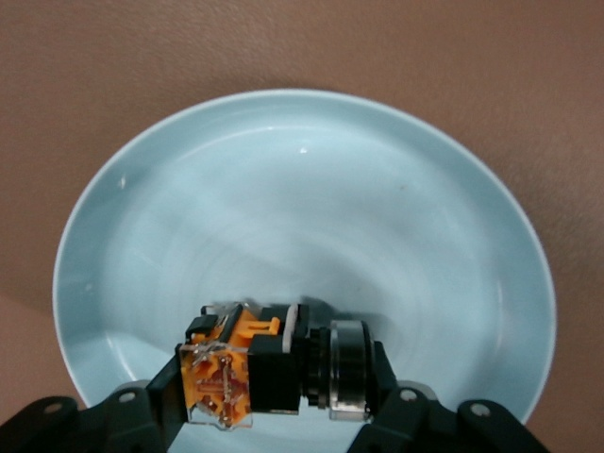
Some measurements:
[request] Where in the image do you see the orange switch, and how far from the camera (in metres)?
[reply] (227,373), 0.122 m
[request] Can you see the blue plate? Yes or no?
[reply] Yes
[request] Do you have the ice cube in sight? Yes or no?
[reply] No
